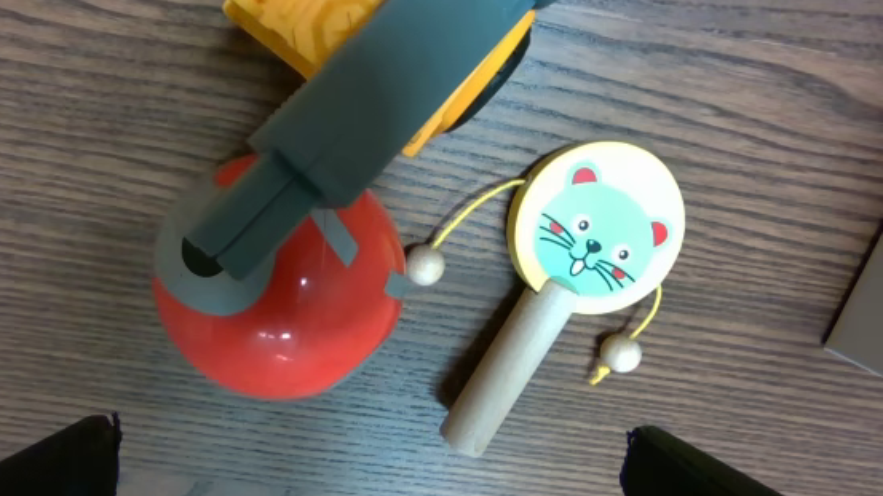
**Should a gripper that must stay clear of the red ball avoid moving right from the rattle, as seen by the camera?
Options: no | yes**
no

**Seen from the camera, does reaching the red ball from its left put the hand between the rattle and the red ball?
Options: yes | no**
no

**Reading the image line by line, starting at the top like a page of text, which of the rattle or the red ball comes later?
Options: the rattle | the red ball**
the red ball

